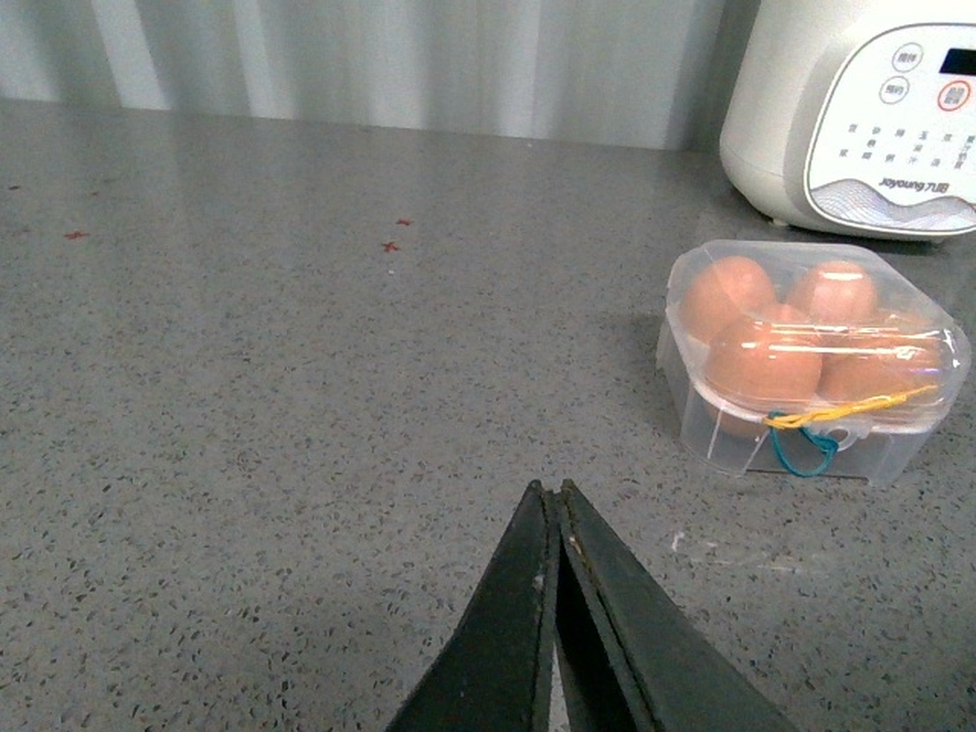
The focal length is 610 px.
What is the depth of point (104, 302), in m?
0.334
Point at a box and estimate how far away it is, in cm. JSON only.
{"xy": [809, 362], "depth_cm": 22.7}
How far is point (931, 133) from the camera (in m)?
0.415
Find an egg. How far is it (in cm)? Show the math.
Position in the image: (734, 285)
Endpoints: (680, 321), (763, 269)
Span in the image = sqrt((763 - 680)^2 + (321 - 269)^2) = 98 px
Actual span ≈ 4.4 cm
Distance from the camera = focal length * actual span / span in the image = 610 * 4.4 / 98 = 27.4 cm
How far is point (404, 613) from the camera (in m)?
0.188
